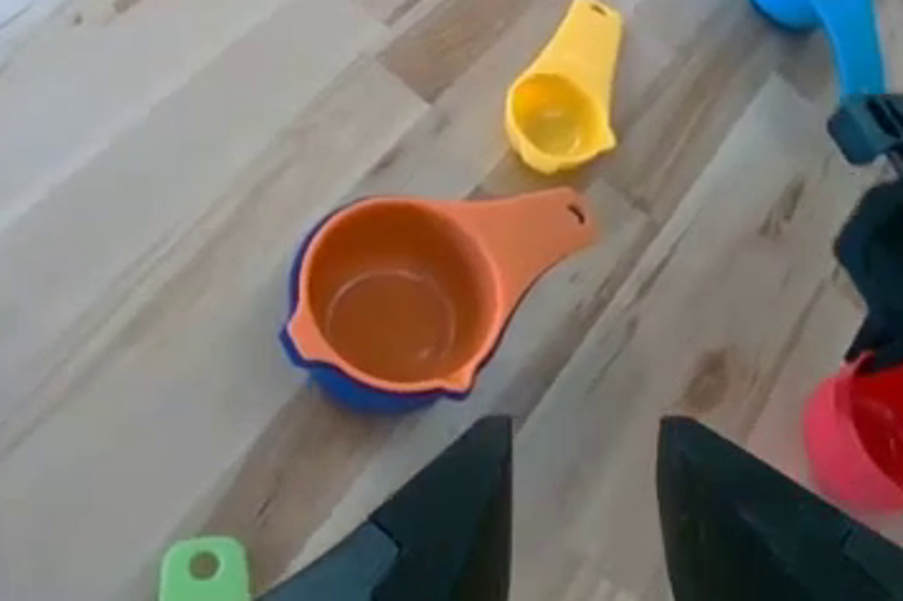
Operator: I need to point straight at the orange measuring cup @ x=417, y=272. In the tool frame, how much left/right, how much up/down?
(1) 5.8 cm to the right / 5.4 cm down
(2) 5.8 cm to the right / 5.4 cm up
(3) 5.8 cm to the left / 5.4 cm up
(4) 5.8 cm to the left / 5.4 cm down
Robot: 4
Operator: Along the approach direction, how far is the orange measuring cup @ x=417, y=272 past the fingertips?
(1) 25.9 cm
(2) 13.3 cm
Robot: 1
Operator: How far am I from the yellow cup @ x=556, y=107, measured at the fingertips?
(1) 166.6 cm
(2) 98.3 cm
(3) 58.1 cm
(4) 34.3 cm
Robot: 4
